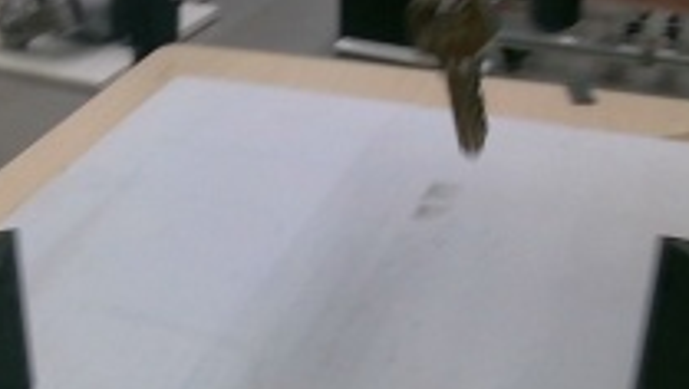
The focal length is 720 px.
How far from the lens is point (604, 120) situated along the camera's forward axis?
664 mm

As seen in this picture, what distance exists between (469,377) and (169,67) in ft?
1.752

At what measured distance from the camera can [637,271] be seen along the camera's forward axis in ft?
1.577

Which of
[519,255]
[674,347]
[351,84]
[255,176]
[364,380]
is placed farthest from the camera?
[351,84]

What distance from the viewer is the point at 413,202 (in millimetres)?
544

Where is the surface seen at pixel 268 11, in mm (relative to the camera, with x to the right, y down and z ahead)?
(-308, -722, 2857)

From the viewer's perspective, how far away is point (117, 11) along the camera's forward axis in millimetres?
2462

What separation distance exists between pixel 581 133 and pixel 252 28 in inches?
86.79

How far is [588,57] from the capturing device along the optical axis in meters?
2.389

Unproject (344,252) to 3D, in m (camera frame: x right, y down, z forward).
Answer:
(-0.001, 0.040, 0.490)

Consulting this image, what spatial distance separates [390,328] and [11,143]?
1.849 metres

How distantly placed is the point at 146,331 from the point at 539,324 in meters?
0.234

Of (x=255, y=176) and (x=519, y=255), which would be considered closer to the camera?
(x=519, y=255)

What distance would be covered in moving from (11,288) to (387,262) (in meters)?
0.407

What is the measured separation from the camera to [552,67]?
7.642ft

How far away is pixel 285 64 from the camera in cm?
79.7

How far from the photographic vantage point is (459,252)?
494 millimetres

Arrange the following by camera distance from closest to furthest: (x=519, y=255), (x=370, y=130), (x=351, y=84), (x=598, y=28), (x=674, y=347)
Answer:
1. (x=674, y=347)
2. (x=519, y=255)
3. (x=370, y=130)
4. (x=351, y=84)
5. (x=598, y=28)

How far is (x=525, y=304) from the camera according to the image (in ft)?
1.480

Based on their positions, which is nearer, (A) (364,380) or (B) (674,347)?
(B) (674,347)

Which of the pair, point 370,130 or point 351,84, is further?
point 351,84

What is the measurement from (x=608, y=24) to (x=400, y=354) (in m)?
2.342

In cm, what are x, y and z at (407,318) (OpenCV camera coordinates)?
(3.7, 7.5, 43.7)
